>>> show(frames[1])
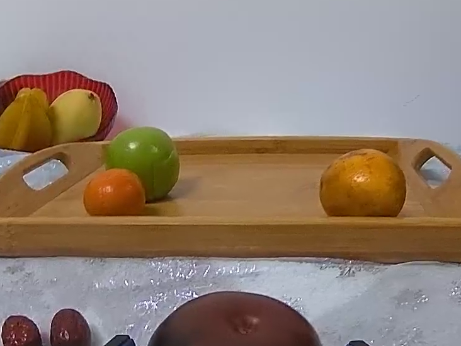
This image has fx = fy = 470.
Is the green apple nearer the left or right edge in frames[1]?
left
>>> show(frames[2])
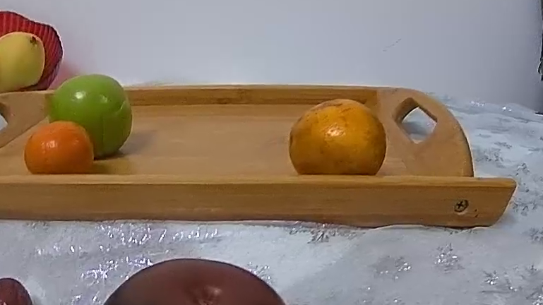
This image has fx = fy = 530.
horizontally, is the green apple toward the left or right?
left
